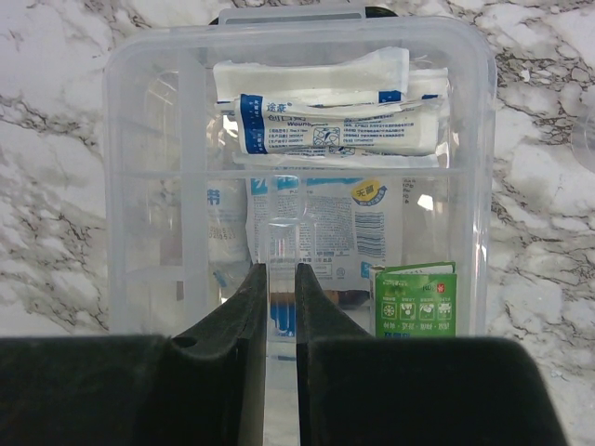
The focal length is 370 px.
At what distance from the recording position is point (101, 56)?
28.5cm

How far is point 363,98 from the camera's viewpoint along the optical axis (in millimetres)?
150

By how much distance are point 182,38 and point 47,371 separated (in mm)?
154

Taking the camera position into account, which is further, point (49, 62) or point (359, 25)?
point (49, 62)

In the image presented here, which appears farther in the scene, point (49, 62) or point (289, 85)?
point (49, 62)

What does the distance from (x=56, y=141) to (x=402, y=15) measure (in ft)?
0.938

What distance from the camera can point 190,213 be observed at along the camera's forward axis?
0.518ft

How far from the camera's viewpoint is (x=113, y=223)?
15.5 centimetres

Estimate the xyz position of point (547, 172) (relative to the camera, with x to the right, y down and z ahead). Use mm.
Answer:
(175, -37, 255)

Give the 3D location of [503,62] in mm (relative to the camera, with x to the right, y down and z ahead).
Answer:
(143, -114, 254)

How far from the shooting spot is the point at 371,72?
0.486ft

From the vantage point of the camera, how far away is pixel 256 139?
15.7 centimetres

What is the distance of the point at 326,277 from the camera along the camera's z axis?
179 millimetres

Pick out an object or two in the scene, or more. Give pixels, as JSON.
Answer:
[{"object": "clear first-aid box", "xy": [139, 186]}]

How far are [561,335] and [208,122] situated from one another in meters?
0.280

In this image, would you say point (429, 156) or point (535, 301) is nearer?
point (429, 156)

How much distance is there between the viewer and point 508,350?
33 mm

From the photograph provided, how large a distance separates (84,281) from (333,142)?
255mm
